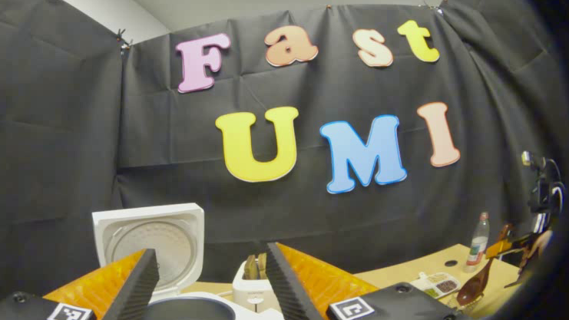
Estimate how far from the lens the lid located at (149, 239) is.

about 46.0 cm

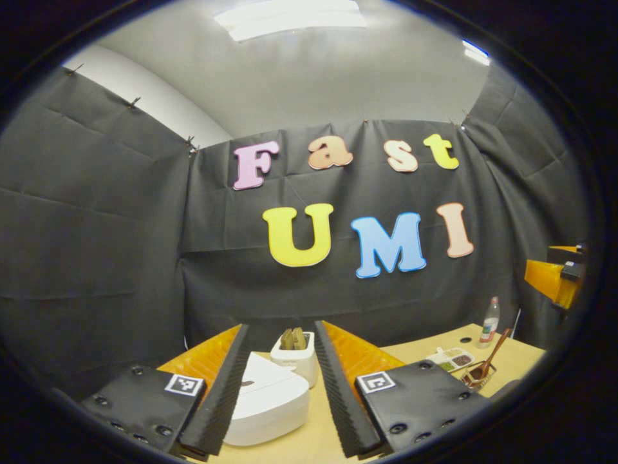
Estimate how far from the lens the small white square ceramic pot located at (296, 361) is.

about 49.7 cm

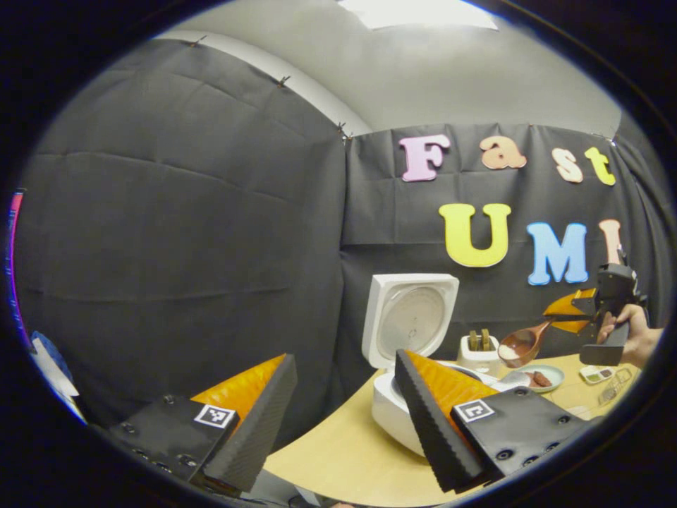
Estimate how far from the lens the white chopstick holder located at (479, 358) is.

about 50.2 cm

